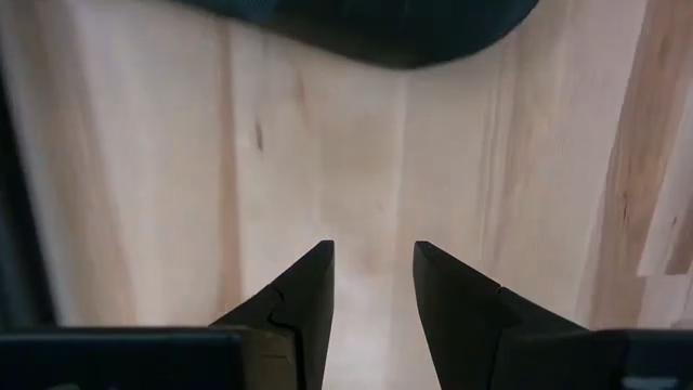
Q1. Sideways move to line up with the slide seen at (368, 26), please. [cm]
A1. Left 0.3 cm.

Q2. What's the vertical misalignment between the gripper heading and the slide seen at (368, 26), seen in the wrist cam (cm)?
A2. Up 7.1 cm.

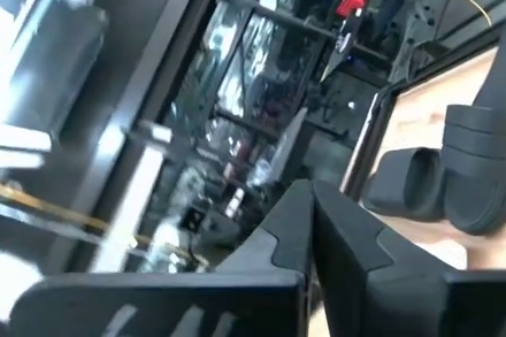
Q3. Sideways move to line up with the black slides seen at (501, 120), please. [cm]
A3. Right 18.8 cm.

